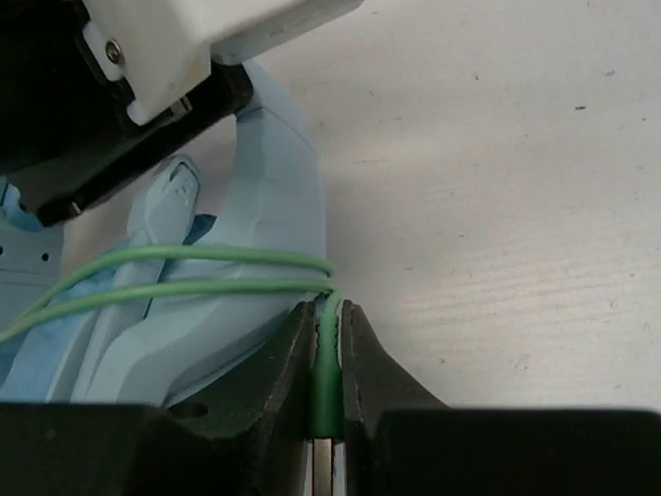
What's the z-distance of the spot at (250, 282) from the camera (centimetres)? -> I'd say 14.4 cm.
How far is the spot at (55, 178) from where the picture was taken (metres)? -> That's 0.162 m.
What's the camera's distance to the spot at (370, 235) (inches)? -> About 10.1 in.
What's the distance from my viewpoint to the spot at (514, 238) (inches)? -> About 9.3 in.
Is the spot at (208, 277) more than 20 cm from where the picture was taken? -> No
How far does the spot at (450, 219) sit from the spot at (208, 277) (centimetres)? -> Around 13.8 cm.
